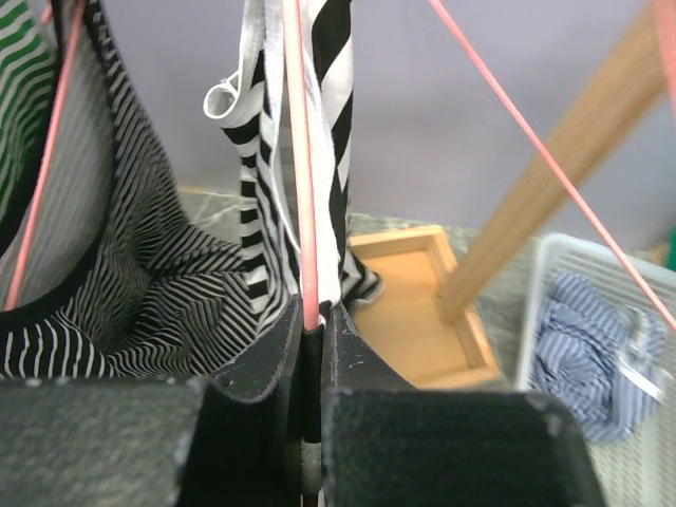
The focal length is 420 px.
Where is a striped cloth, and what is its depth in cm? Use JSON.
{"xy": [583, 335], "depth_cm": 52.5}
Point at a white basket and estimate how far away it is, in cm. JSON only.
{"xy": [635, 467], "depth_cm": 53.6}
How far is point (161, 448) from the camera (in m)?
0.031
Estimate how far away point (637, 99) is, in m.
0.267
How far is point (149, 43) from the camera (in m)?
0.475
